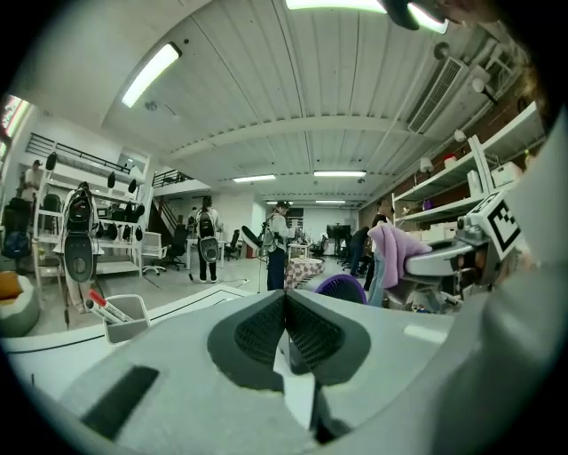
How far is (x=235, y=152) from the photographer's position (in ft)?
9.604

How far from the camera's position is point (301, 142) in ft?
8.348

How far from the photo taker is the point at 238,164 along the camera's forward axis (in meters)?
3.528

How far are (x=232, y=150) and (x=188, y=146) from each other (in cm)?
104.7

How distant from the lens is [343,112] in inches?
65.01

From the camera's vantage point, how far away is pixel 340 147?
2.557m

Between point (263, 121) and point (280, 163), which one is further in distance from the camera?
point (280, 163)

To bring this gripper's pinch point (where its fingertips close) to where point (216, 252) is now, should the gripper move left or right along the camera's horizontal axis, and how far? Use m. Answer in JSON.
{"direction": "left", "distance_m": 1.249}

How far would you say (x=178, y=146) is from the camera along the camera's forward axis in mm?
2451

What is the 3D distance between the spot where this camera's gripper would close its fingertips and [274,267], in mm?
1871

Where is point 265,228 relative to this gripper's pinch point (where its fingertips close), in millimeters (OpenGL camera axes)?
(-276, -22, -1833)

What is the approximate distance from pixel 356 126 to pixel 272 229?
6.903 feet

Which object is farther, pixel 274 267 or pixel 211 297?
pixel 274 267

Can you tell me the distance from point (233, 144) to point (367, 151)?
3002 mm

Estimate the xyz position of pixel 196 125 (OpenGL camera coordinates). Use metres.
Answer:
(-1.655, 1.854, -1.931)

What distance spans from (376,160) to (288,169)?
2.384 metres

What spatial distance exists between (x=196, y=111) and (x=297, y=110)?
1.683 metres

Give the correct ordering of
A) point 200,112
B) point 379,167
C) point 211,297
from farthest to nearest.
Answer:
point 379,167 > point 200,112 > point 211,297

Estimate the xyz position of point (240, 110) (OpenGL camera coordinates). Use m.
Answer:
(-0.709, 1.821, -1.723)

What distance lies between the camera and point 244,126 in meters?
2.104

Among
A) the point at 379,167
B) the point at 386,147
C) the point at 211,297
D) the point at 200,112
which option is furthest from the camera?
the point at 379,167

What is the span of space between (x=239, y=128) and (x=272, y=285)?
9.201ft

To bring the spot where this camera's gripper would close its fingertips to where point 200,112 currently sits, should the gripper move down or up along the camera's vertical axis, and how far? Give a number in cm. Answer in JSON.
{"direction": "up", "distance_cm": 191.5}

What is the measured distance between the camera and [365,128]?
1.689 m

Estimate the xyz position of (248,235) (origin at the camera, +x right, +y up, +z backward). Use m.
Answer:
(-0.489, -0.158, -1.825)

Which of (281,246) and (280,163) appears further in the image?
(280,163)

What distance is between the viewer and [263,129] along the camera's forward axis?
80.29 inches
